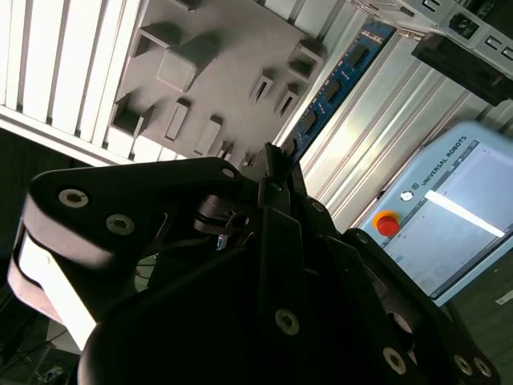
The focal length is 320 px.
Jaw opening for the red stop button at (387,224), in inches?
1.1 in wide.
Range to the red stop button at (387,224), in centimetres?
44.9 cm or so.
